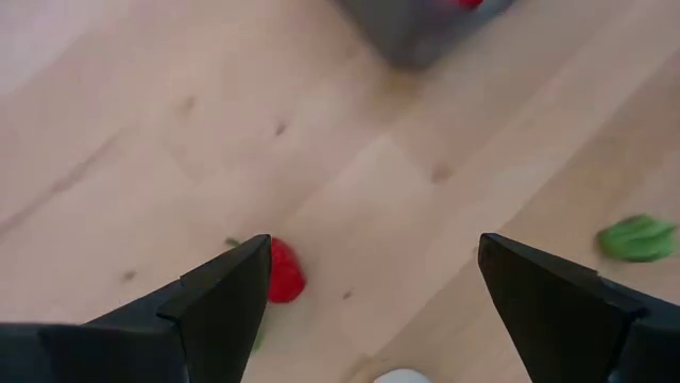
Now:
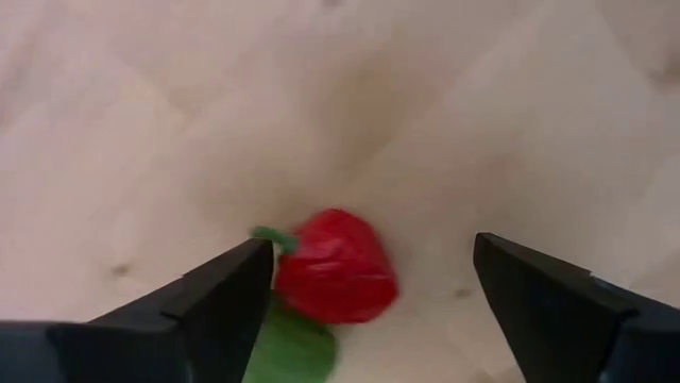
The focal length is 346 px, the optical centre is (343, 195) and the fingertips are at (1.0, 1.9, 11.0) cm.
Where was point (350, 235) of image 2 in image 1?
[281, 250]
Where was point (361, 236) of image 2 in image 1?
[287, 252]
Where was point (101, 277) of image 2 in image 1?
[114, 281]
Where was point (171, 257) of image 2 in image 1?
[166, 267]
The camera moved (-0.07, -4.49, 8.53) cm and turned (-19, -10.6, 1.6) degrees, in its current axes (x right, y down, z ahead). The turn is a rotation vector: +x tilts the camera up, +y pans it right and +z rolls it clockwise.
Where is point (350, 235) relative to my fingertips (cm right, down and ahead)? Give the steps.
Match in image 1: (281, 250)
Lens distortion: small
Corrected for the turn = (281, 250) rotated by (19, 10.6, -1.6) degrees = (346, 135)
Disparity in y = 135 - 235 = -100 px
Pixels from centre = 135 - 195 = -60 px
Depth = (focal length × move down - pixels from centre × move ahead) / disparity = (346 × (-4.49) - (-60) × 8.53) / (-100) = (-1553.54 - (-511.8)) / (-100) = -1041.74 / (-100) = 10.4 cm
Right of the camera = (x - centre x) × depth / focal length = (350 - 343) × 10.4 / 346 = 0.2 cm
Down from the camera = (y - centre y) × depth / focal length = (235 - 195) × 10.4 / 346 = 1.2 cm
Offset = (right, down, depth) - fingertips = (0.2, 1.2, 10.4) - (1.0, 1.9, 11.0) = (-0.8, -0.7, -0.6) cm
Would the fingertips close on that exact spot? yes
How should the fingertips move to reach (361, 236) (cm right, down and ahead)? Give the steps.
Match in image 1: (287, 252)
Lens distortion: small
Corrected for the turn = (287, 252) rotated by (19, 10.6, -1.6) degrees = (352, 137)
Disparity in y = 137 - 236 = -99 px
Pixels from centre = 137 - 195 = -58 px
Depth = (focal length × move down - pixels from centre × move ahead) / disparity = (346 × (-4.49) - (-58) × 8.53) / (-99) = (-1553.54 - (-494.74)) / (-99) = -1058.8 / (-99) = 10.7 cm
Right of the camera = (x - centre x) × depth / focal length = (361 - 343) × 10.7 / 346 = 0.6 cm
Down from the camera = (y - centre y) × depth / focal length = (236 - 195) × 10.7 / 346 = 1.3 cm
Offset = (right, down, depth) - fingertips = (0.6, 1.3, 10.7) - (1.0, 1.9, 11.0) = (-0.4, -0.6, -0.3) cm
Would the fingertips close on that exact spot? yes
